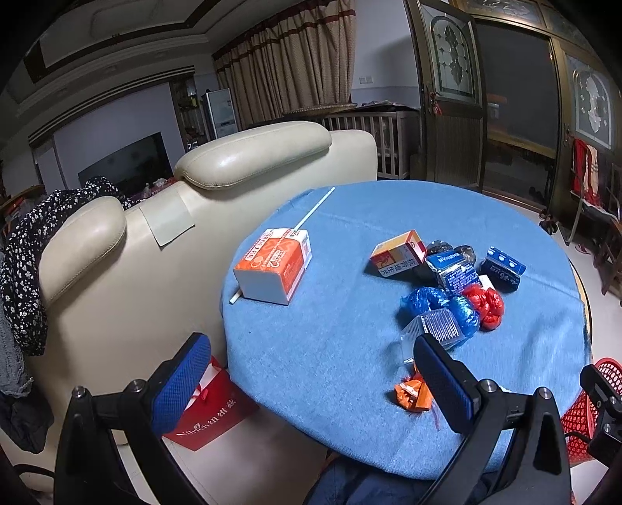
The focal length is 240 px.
Along the camera's viewing axis, point (366, 401) is 238 mm out.
The range from the camera to point (268, 250) is 386 mm.
The photo places point (301, 87) at a depth of 2569 mm.
The red gift bag at (212, 411) appears at a camera distance of 618 mm.
Looking through the camera, the orange wrapper at (411, 392) is about 224 mm away.
The depth of the cream sofa at (155, 241) is 474 mm.
Between point (304, 360) and point (207, 116), the one that comes first in depth is point (304, 360).
